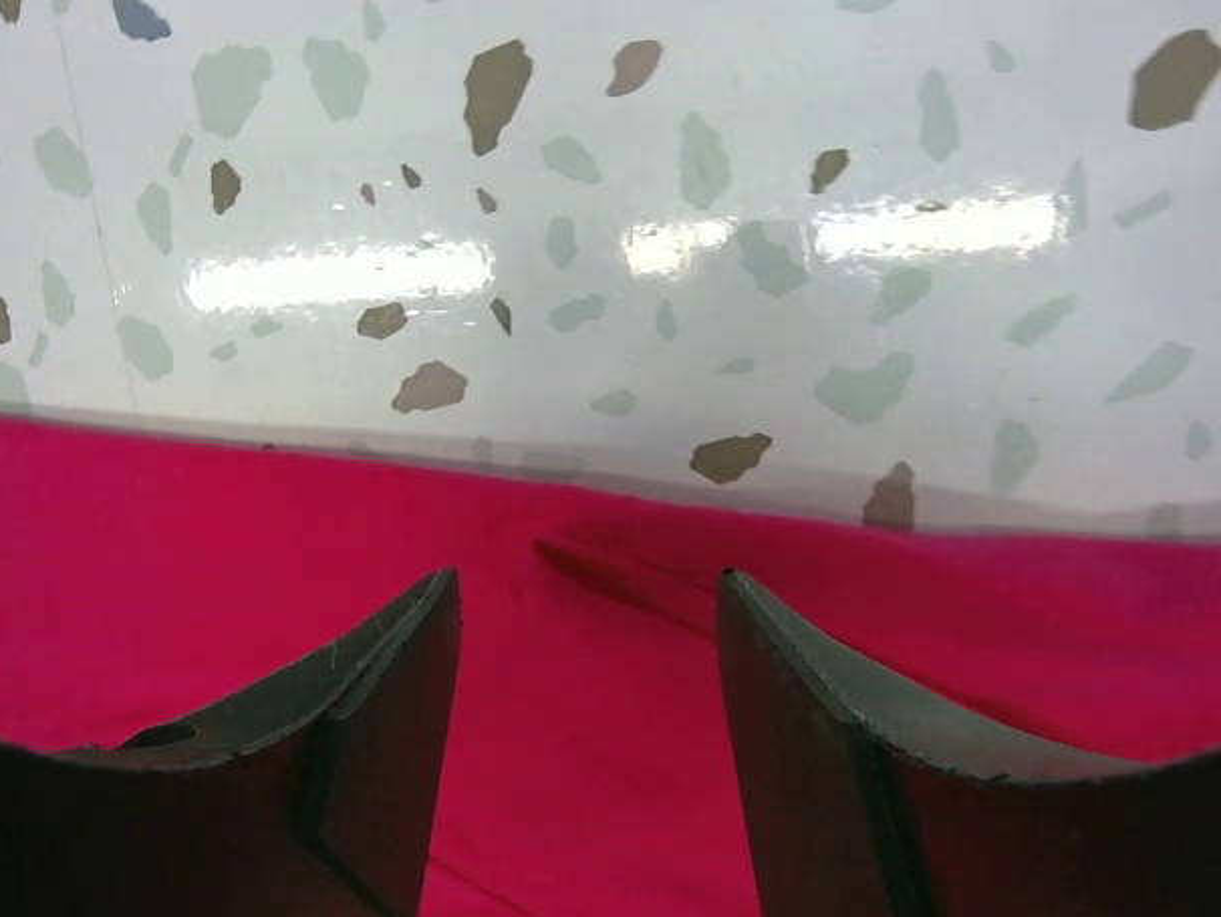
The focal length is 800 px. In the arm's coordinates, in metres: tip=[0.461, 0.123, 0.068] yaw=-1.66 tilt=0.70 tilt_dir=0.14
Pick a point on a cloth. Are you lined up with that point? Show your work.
Cloth: pixel (125, 579)
Spot straight below the gripper: (617, 542)
Gap right in the image ≈ -0.144 m
Gap up in the image ≈ -0.021 m
Image right, in the arm's axes = (cos(yaw), sin(yaw)) = (cos(-1.66), sin(-1.66)) = (-0.089, -0.996)
Image up, in the arm's axes = (-sin(yaw), cos(yaw)) = (0.996, -0.089)
Move = gap right · image right + gap up · image up = -0.144 · (-0.089, -0.996) + (-0.021) · (0.996, -0.089) = (-0.008, 0.145) m
Goal = tip + move = (0.461, 0.123) + (-0.008, 0.145) = (0.453, 0.268) m
Length of the move = √((-0.008)² + 0.145²) = 0.145 m
Lined up (within 0.02 m)? 0.145 ≥ 0.02, so no
